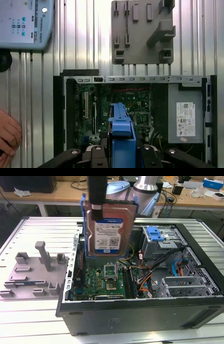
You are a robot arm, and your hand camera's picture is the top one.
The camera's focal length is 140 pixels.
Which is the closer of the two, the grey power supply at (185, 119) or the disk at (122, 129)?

Looks like the disk.

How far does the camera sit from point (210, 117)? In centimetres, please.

Somewhere near 30.5 centimetres.

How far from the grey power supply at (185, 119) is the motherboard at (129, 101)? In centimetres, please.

Just about 18.1 centimetres.

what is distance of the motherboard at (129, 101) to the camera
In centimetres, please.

The depth is 45.7 centimetres.

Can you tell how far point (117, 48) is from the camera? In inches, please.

Somewhere near 18.6 inches.

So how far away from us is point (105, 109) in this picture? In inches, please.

That's 18.1 inches.

